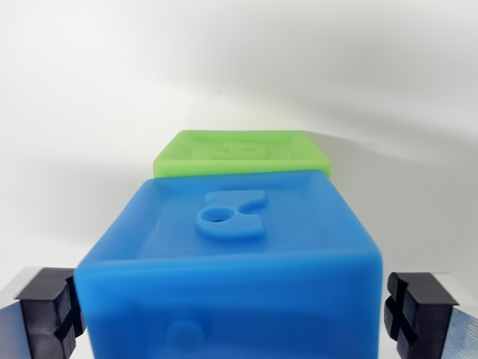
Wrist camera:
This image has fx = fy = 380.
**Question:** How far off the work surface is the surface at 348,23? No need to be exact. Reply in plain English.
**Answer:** It's 0.00 m up.

